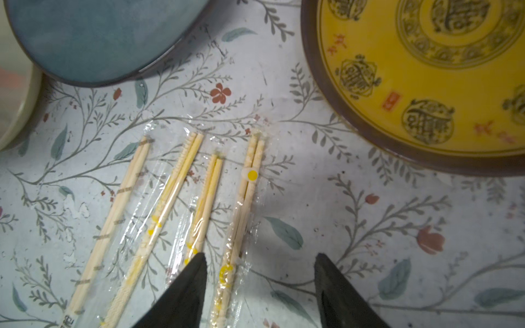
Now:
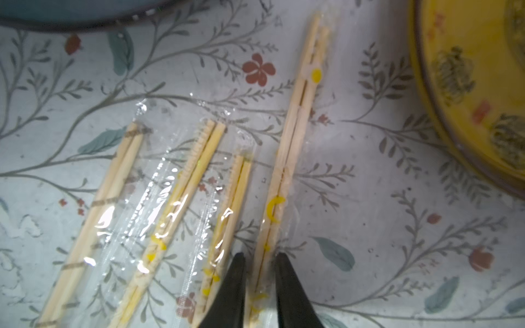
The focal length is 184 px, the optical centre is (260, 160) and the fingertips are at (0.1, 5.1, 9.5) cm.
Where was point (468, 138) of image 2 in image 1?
[376, 124]
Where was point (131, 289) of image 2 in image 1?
[136, 258]
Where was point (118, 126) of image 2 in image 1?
[137, 140]
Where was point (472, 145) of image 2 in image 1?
[381, 129]
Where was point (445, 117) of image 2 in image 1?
[350, 109]
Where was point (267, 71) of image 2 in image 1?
[226, 93]
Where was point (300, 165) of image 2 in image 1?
[252, 158]
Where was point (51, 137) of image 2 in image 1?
[101, 150]
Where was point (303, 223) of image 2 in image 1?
[257, 205]
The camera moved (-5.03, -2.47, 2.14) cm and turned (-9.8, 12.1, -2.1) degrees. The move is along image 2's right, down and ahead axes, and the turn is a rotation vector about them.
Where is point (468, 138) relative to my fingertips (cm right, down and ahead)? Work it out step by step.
In image 1: (376, 124)
Lens distortion: small
Without the rotation = (376, 124) rotated by (9.8, -12.1, 2.1) degrees = (333, 99)
Parallax in x = 333 − 468 = -135 px
Pixels from centre = 333 − 260 = 73 px
Depth = (focal length × move right − pixels from centre × move ahead) ÷ parallax = (184 × (-5.03) − 73 × 2.14) ÷ (-135) = (-925.52 − 156.22) ÷ (-135) = -1081.74 ÷ (-135) = 8.0 cm
Right of the camera = (x − centre x) × depth ÷ focal length = (468 − 260) × 8.0 ÷ 184 = 9.0 cm
Down from the camera = (y − centre y) × depth ÷ focal length = (138 − 160) × 8.0 ÷ 184 = -1.0 cm
Offset = (right, down, depth) − fingertips = (9.0, -1.0, 8.0) − (0.1, 5.1, 9.5) = (8.9, -6.1, -1.5) cm
Would closing now pinch that exact spot? no
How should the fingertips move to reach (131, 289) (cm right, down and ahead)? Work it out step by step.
In image 1: (136, 258)
Lens distortion: small
Without the rotation = (136, 258) rotated by (9.8, -12.1, 2.1) degrees = (79, 229)
Parallax in y = 229 − 289 = -60 px
Pixels from centre = 229 − 160 = 69 px
Depth = (focal length × move down − pixels from centre × move ahead) ÷ parallax = (184 × (-2.47) − 69 × 2.14) ÷ (-60) = (-454.48 − 147.66) ÷ (-60) = -602.14 ÷ (-60) = 10.0 cm
Right of the camera ≈ -7.0 cm
Down from the camera ≈ 6.6 cm
Offset = (right, down, depth) − fingertips = (-7.0, 6.6, 10.0) − (0.1, 5.1, 9.5) = (-7.1, 1.5, 0.5) cm
Would closing now pinch that exact spot? no
